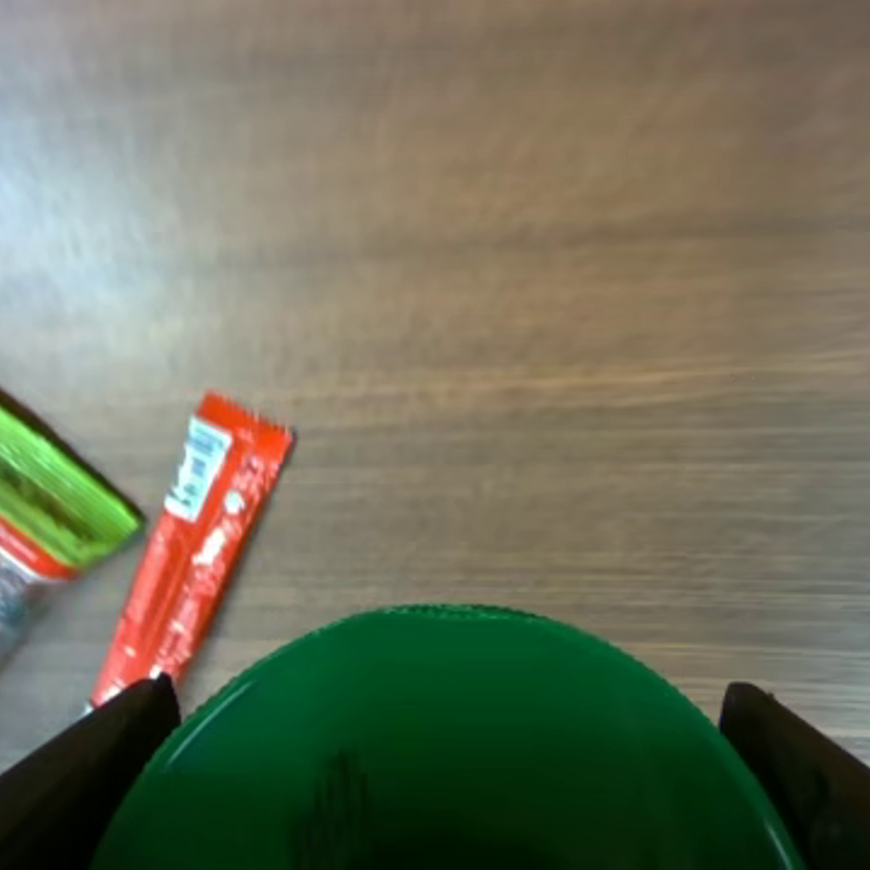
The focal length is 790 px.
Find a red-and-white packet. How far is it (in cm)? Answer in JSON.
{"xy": [238, 445], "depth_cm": 26.9}
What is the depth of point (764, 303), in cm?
24.5
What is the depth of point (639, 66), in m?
0.236
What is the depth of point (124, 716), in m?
0.081
